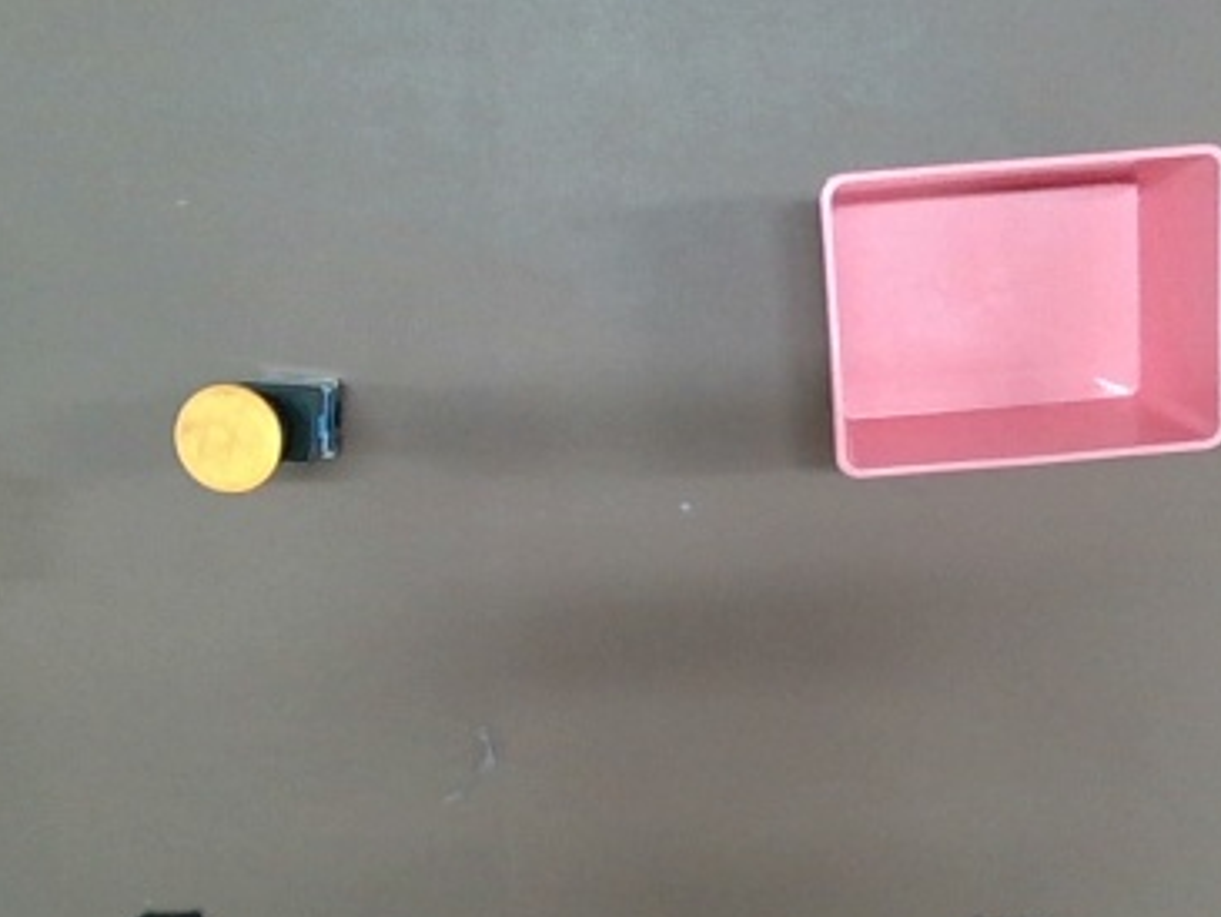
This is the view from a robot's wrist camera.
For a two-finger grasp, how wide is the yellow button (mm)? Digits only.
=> 39
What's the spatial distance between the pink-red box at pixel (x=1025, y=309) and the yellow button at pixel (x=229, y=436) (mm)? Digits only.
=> 315
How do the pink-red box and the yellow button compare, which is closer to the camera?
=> yellow button
